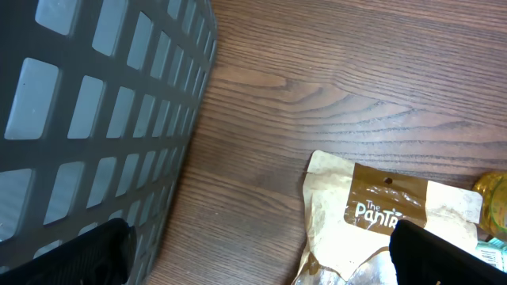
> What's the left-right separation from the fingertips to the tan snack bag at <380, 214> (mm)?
right: 115
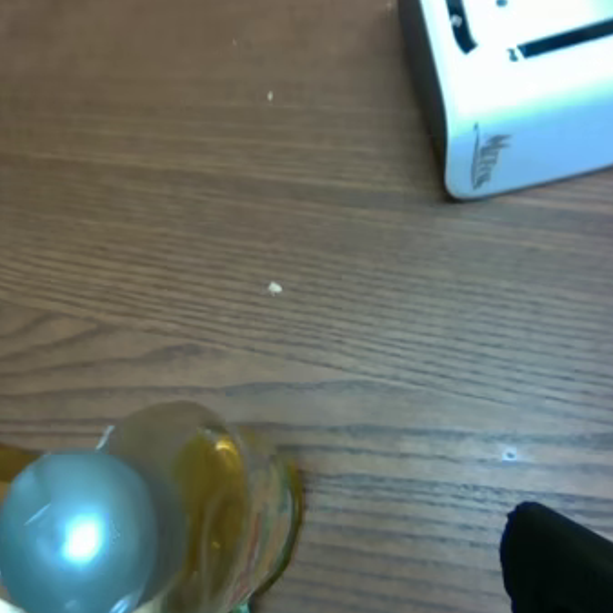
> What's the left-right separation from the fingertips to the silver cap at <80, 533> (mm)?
left: 22
